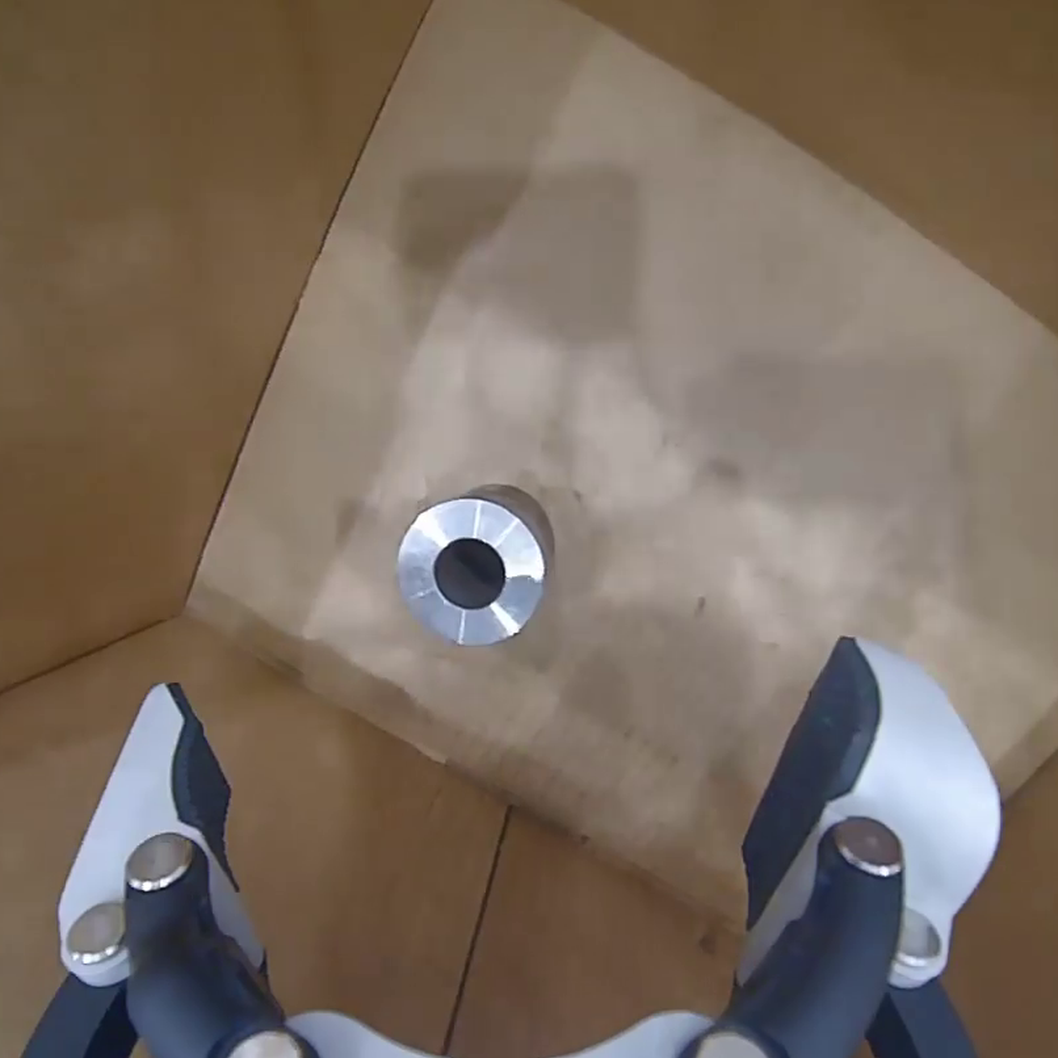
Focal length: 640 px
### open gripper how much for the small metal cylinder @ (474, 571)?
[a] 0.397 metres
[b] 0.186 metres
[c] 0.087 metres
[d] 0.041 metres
d

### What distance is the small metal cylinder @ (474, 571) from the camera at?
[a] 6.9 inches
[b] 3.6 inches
a

